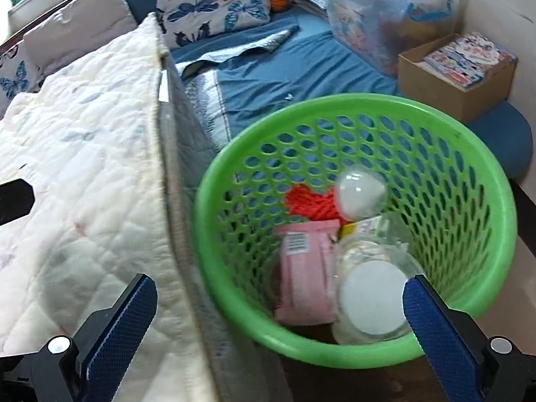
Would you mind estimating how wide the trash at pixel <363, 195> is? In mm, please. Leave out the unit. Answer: 64
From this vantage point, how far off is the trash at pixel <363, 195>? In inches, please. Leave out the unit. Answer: 14.1
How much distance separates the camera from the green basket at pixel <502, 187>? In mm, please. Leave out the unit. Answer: 220
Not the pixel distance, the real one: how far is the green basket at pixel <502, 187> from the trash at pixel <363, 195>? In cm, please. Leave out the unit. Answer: 16.6
